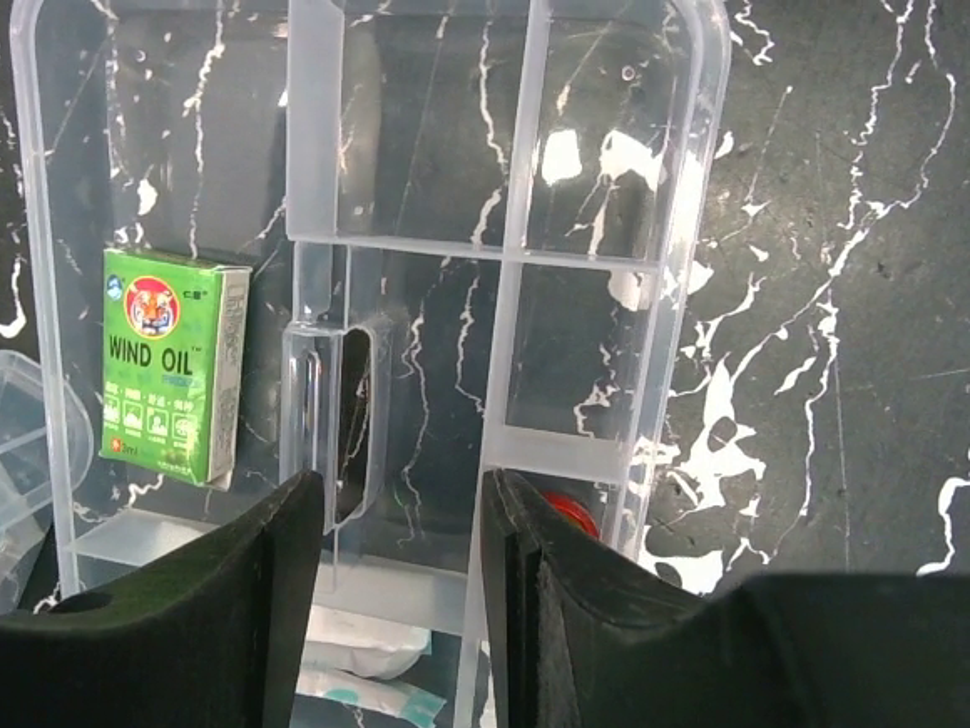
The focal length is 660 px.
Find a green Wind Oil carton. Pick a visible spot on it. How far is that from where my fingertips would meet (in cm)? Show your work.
Where the fingertips would meet: pixel (400, 482), depth ~ 14.9 cm
Green Wind Oil carton: pixel (173, 308), depth ~ 16.5 cm
Forward = object depth - fingertip depth = 16.5 - 14.9 = 1.6 cm
Right of the fingertips ~ -5.8 cm
Down from the fingertips ~ -4.2 cm
Distance = sqrt(forward**2 + right**2 + down**2) = sqrt(1.6**2 + (-5.8)**2 + (-4.2)**2) = 7.3 cm
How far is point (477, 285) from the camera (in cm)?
17.0
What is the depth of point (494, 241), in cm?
16.7
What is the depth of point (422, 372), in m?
0.179
